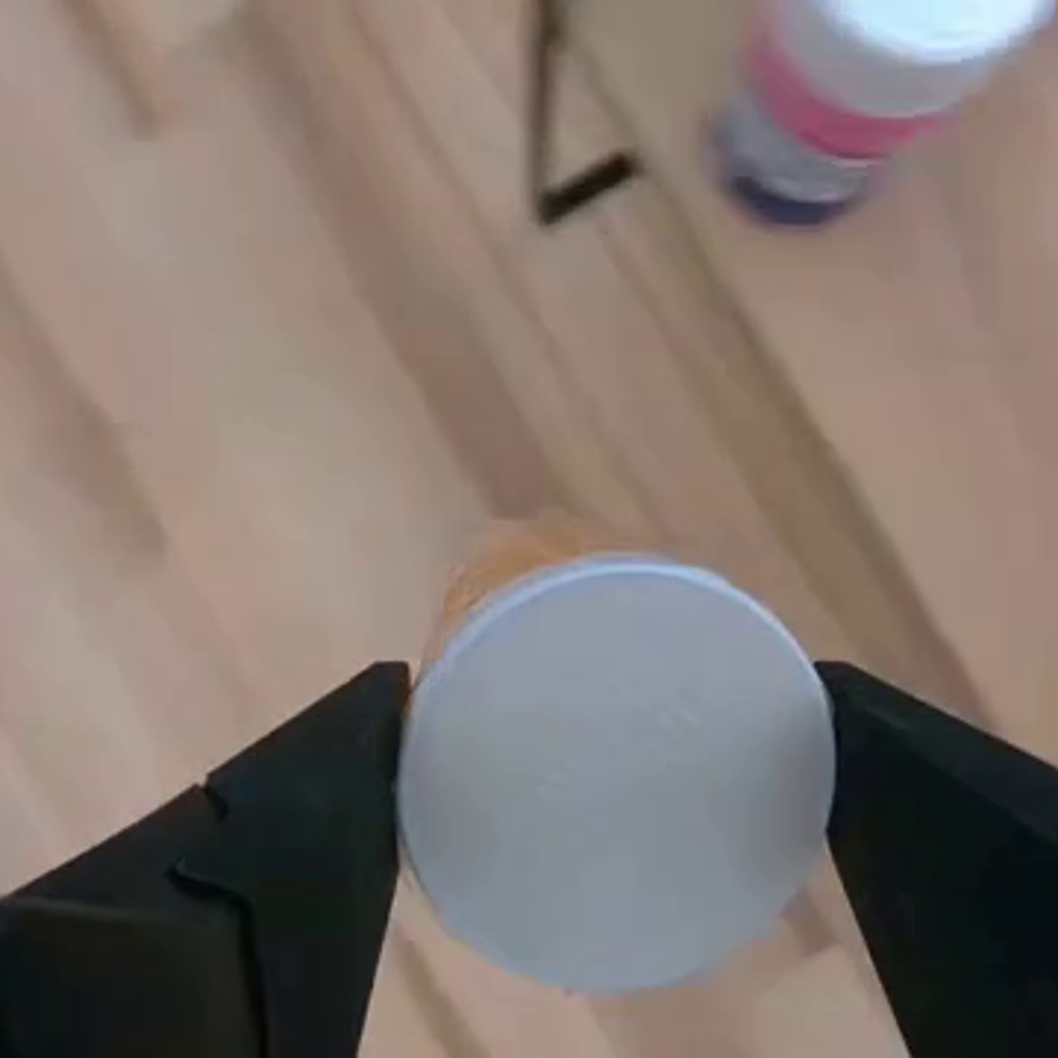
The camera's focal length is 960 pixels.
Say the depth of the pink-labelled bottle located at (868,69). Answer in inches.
around 5.6 in
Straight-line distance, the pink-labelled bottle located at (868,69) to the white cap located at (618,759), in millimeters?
around 113 mm
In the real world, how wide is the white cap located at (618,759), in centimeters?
around 4.2 cm
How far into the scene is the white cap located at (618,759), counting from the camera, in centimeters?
around 9.0 cm
